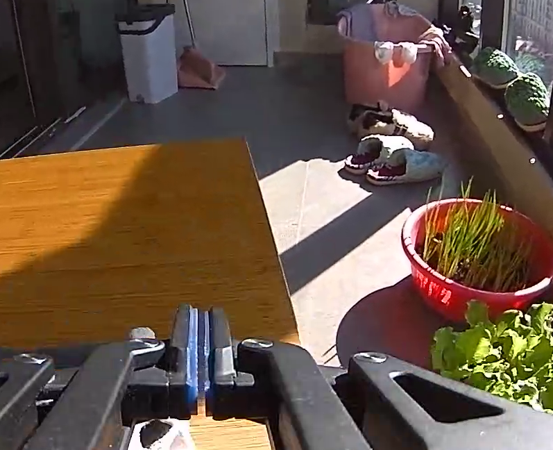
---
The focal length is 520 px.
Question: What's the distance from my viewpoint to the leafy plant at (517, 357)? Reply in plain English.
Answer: The estimated depth of the leafy plant at (517, 357) from the camera is 0.74 m.

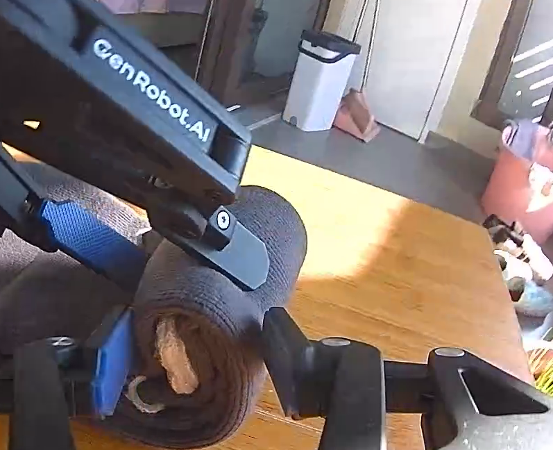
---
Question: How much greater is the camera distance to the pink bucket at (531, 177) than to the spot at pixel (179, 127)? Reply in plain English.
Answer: Behind the spot at pixel (179, 127), at a greater camera distance, sits the pink bucket at (531, 177), by 1.62 m.

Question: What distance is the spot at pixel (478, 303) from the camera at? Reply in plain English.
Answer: The spot at pixel (478, 303) sits 0.34 m from the camera.

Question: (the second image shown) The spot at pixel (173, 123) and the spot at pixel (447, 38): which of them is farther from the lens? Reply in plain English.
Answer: Out of the spot at pixel (173, 123) and the spot at pixel (447, 38), the one further from the camera is the spot at pixel (447, 38).

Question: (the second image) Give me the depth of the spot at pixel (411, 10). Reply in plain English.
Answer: The camera is separated from the spot at pixel (411, 10) by 2.24 m.

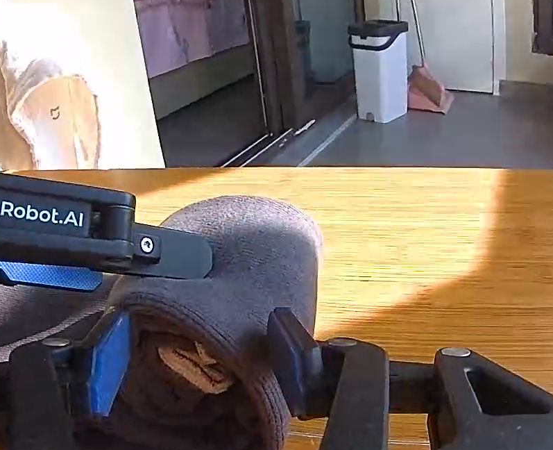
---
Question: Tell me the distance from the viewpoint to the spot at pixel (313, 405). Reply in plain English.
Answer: The distance between the lens and the spot at pixel (313, 405) is 0.10 m.

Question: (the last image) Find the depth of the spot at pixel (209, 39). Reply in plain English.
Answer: The estimated depth of the spot at pixel (209, 39) from the camera is 2.24 m.

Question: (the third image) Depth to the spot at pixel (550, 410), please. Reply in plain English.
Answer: The scene depth at the spot at pixel (550, 410) is 0.07 m.

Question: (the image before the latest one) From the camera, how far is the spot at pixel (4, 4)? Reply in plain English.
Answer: The spot at pixel (4, 4) is at a depth of 0.07 m.

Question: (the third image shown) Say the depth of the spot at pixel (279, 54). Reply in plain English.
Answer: The estimated depth of the spot at pixel (279, 54) from the camera is 1.76 m.

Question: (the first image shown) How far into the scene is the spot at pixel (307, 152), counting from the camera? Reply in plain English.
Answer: The estimated depth of the spot at pixel (307, 152) from the camera is 1.70 m.

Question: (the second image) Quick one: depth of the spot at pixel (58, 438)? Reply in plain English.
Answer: The camera's distance to the spot at pixel (58, 438) comes out to 0.06 m.

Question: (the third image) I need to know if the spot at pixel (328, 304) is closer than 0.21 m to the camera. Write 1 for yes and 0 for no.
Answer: 0

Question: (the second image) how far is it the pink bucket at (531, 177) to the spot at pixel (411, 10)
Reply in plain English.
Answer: The actual distance between the pink bucket at (531, 177) and the spot at pixel (411, 10) is close to 1.02 m.

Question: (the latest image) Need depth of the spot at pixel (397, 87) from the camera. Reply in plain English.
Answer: The distance between the lens and the spot at pixel (397, 87) is 2.09 m.

